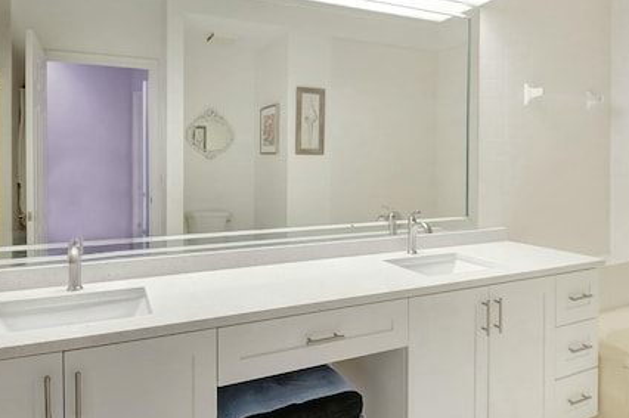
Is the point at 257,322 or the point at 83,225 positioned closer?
the point at 257,322

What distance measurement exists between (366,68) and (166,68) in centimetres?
100

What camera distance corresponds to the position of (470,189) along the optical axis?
7.93 feet

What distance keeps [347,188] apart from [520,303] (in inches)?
34.4

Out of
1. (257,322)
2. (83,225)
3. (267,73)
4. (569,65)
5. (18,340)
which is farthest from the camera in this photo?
(569,65)

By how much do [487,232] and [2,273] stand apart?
2.22 m

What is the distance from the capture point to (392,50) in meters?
2.19

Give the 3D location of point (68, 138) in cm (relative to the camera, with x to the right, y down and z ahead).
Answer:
(-90, -26, 151)

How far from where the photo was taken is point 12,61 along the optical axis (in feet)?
4.60

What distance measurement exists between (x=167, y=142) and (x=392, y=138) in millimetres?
1140

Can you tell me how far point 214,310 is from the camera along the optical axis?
1234mm

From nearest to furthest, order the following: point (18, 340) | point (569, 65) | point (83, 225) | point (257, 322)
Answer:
point (18, 340) → point (257, 322) → point (83, 225) → point (569, 65)

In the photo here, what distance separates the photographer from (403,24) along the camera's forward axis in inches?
86.5

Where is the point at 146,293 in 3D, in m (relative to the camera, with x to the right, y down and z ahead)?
(-0.54, 0.27, 1.38)

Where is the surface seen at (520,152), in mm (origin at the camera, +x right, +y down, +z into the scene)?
(1178, -331, 2474)

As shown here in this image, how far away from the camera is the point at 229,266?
171cm

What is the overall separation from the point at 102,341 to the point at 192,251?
2.13ft

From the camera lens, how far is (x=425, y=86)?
7.54 feet

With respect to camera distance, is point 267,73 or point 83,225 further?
point 267,73

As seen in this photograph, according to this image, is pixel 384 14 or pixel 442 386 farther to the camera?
pixel 384 14

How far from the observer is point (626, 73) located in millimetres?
2738

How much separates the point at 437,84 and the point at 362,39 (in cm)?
53

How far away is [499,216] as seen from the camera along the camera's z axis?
96.4 inches
